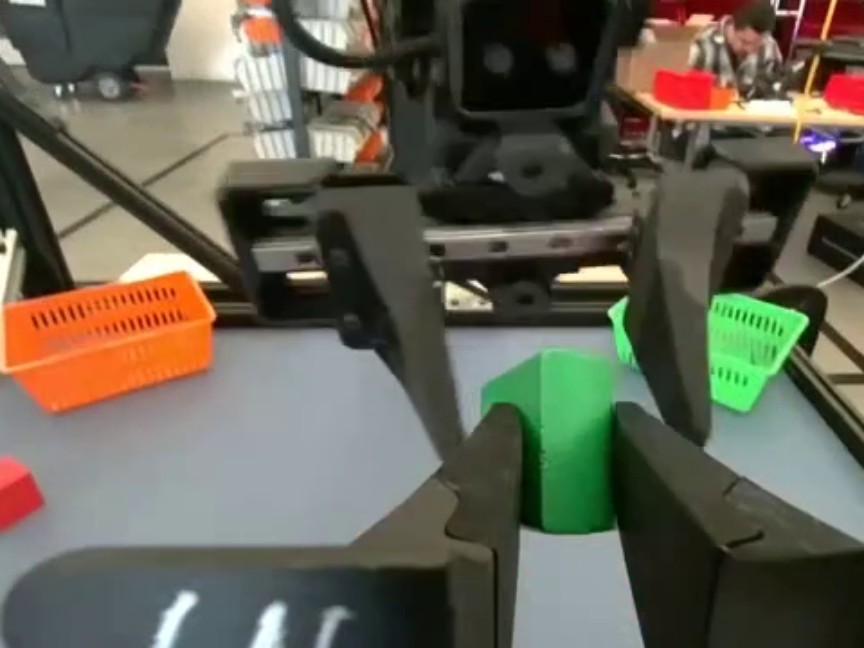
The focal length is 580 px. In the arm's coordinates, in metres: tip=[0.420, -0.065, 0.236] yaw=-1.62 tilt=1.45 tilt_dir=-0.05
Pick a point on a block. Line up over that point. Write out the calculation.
Block: pixel (560, 386)
Spot straight below the gripper: (559, 424)
Gap right in the picture ≈ -0.001 m
Gap up in the picture ≈ -0.002 m
Picture right, in the arm's axes = (cos(yaw), sin(yaw)) = (cos(-1.62), sin(-1.62)) = (-0.049, -0.999)
Picture up, in the arm's axes = (-sin(yaw), cos(yaw)) = (0.999, -0.049)
Move = gap right · picture right + gap up · picture up = -0.001 · (-0.049, -0.999) + (-0.002) · (0.999, -0.049) = (-0.002, 0.001) m
New position = tip + move = (0.420, -0.065) + (-0.002, 0.001) = (0.418, -0.064) m
Distance to move = √((-0.002)² + 0.001²) = 0.002 m
Already lined up (within 0.02 m)? 0.002 < 0.02, so yes
